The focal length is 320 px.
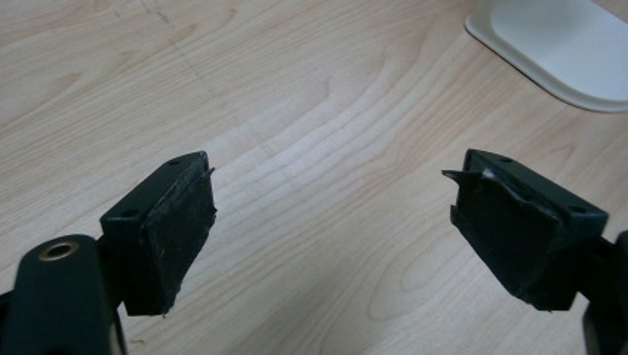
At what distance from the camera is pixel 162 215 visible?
7.4 cm

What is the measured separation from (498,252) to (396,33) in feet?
0.667

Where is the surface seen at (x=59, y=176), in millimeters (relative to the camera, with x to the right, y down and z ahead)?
(-137, 0, 173)

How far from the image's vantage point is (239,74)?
0.214 m

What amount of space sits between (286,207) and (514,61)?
0.654ft

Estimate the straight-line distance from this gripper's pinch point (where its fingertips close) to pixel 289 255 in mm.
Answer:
64

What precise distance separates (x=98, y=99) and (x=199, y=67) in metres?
0.065

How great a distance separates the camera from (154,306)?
0.075 m

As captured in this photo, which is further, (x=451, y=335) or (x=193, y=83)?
(x=193, y=83)

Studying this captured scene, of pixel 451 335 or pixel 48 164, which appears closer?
pixel 451 335

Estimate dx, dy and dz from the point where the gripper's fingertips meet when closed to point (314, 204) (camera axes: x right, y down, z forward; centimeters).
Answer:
(-0.9, 0.9, 6.3)

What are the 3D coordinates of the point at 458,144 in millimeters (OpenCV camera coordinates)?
(91, -21, 200)

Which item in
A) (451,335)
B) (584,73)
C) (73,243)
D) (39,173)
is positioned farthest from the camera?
(584,73)

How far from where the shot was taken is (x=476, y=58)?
23.7 cm

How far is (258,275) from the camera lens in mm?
157

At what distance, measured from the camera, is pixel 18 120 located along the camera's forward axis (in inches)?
7.34

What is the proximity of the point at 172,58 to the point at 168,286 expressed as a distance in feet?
0.611

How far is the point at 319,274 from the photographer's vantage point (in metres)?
0.159

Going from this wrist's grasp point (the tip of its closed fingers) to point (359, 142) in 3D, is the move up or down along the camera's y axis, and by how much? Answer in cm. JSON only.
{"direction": "up", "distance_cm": 2.8}

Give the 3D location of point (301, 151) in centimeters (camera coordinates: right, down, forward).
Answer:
(-0.7, -1.5, 19.0)

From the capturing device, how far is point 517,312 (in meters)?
0.156

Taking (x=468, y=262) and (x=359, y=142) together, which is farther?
(x=359, y=142)

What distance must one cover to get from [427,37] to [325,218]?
0.550ft

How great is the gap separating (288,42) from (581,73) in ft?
0.678

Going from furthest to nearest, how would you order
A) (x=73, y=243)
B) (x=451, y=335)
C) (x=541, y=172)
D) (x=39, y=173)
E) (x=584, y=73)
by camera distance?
1. (x=584, y=73)
2. (x=541, y=172)
3. (x=39, y=173)
4. (x=451, y=335)
5. (x=73, y=243)

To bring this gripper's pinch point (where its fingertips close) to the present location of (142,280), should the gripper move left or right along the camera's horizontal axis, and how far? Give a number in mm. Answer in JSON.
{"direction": "left", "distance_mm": 49}

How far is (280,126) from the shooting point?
0.197 metres
